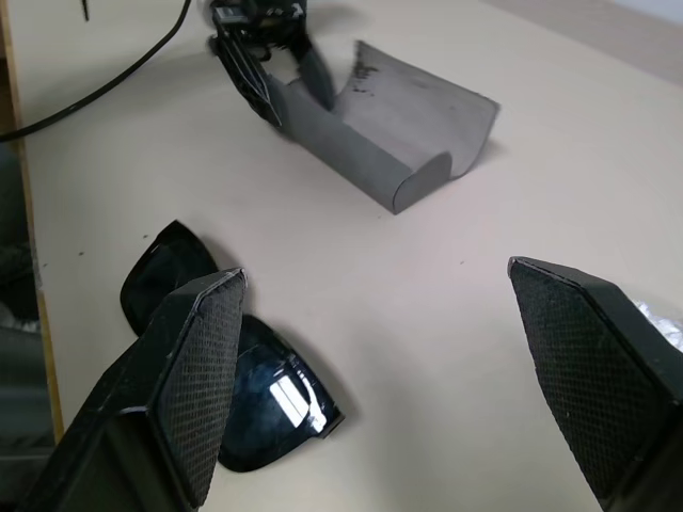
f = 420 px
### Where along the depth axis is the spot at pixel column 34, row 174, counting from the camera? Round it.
29 cm

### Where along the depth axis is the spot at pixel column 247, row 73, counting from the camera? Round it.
30 cm

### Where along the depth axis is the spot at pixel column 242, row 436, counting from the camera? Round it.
17 cm

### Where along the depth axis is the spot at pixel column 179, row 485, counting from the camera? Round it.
6 cm

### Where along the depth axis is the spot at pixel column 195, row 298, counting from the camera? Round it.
7 cm

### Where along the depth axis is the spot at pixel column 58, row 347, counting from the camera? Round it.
21 cm

